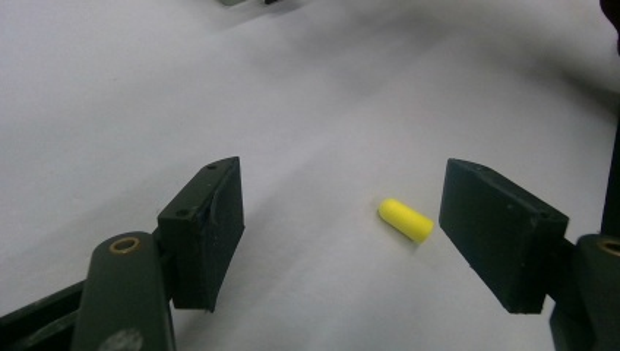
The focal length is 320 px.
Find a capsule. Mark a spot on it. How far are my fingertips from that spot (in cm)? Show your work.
Where the fingertips would meet: pixel (338, 181), depth ≈ 11.2 cm
Capsule: pixel (405, 220), depth ≈ 14.6 cm
Ahead = object depth - fingertip depth = 14.6 - 11.2 = 3.4 cm
Right of the fingertips ≈ 3.4 cm
Down from the fingertips ≈ 1.8 cm
Total distance = sqrt(ahead^2 + right^2 + down^2) = sqrt(3.4^2 + 3.4^2 + 1.8^2) = 5.1 cm
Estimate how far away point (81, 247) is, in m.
0.109
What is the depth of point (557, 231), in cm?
6.8
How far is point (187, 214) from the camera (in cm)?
6.6
